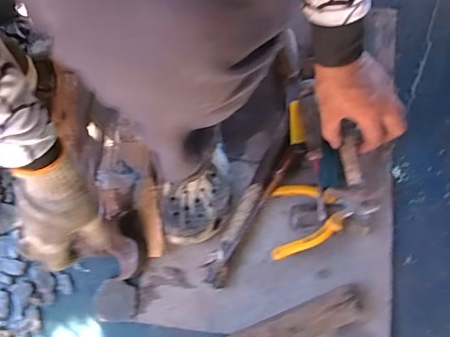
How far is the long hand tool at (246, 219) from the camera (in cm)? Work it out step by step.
Edge pixels: (289, 148), (210, 286)
Physical size across the view ≈ 23.2 cm
Size in pixels = √((289 - 210)² + (286 - 148)²) = 159 px
Focal length ≈ 410 px
Distance = focal length · physical size / size in pixels = 410 · 23.2 / 159 = 59.8 cm
